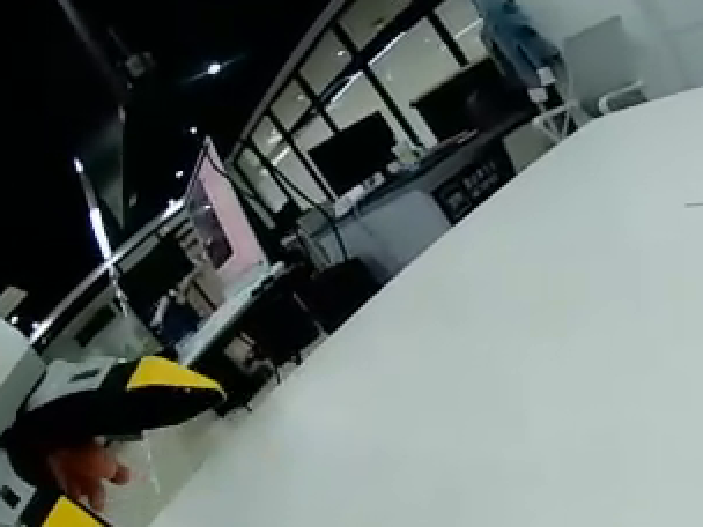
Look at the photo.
Find the distance between point (x=502, y=172) and the camera. Answer in meters. Round it.
2.3 m.

Which sits further from the lens, point (x=611, y=373) or point (x=290, y=477)?
Point (x=290, y=477).

Is point (x=366, y=419) more distant from the camera than 0.9 m? Yes or no?
No.

Between point (x=630, y=10) and point (x=500, y=91), how much farther out is the latter, in meters? Round it.
0.7 m.

distance point (x=502, y=172) and point (x=611, y=373)
Answer in meters. Round it.
2.2 m.

In this picture, how far from the camera is point (x=417, y=132), in meters? Round it.
4.4 m.

